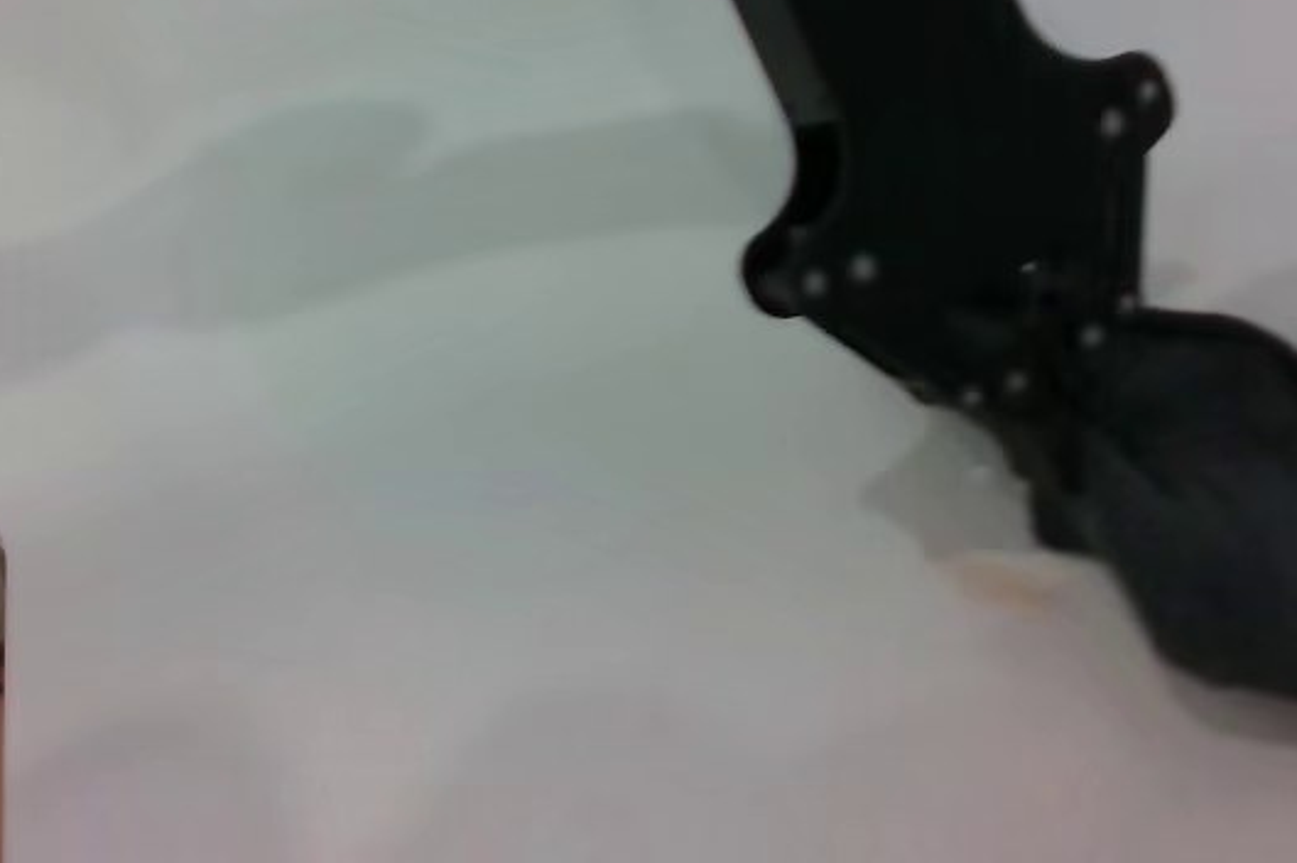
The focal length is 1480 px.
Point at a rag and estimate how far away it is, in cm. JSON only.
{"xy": [1219, 533], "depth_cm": 26.3}
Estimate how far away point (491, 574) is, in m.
0.343
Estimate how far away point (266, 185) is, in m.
0.497
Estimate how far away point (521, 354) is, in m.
0.403
